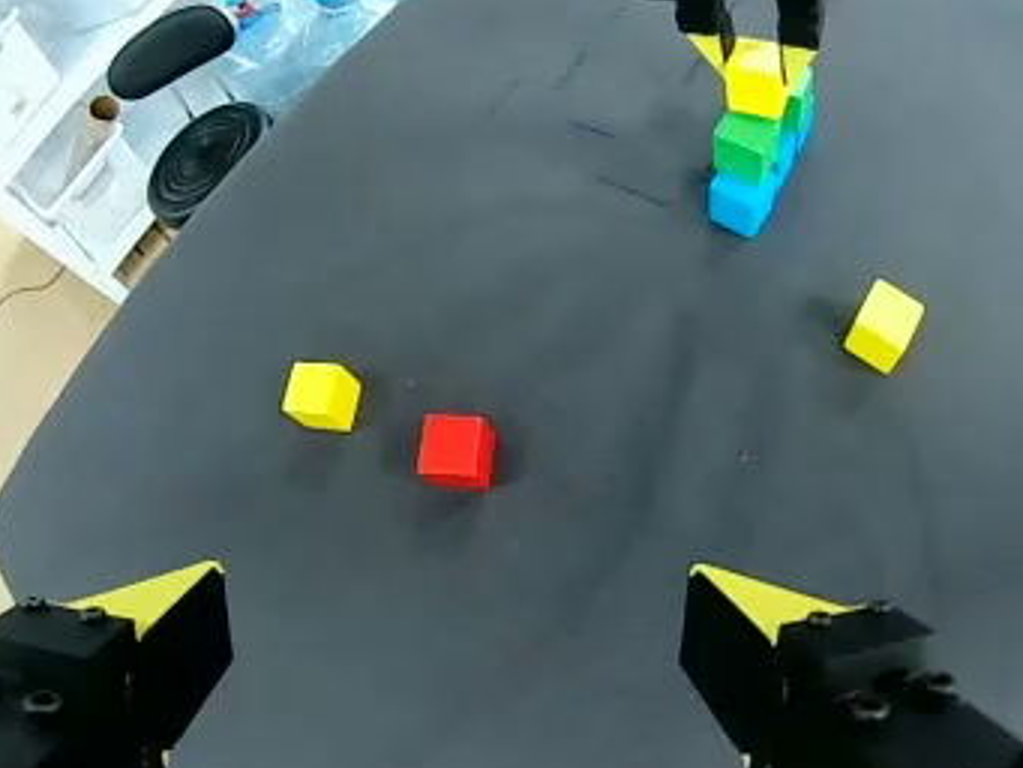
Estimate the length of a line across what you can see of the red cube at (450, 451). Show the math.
Physical size ≈ 3.7 cm
Edge pixels: (418, 451), (493, 451)
Size in pixels = 493 - 418 = 75 px
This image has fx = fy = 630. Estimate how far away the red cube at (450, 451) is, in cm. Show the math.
Distance from the camera = focal length * physical size / size in pixels = 630 * 3.7 / 75 = 31.1 cm
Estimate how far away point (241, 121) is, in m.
1.202
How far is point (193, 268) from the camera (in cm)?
46.2
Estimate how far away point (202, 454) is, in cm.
38.5
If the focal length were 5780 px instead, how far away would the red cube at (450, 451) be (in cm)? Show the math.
Distance from the camera = focal length * physical size / size in pixels = 5780 * 3.7 / 75 = 285.1 cm
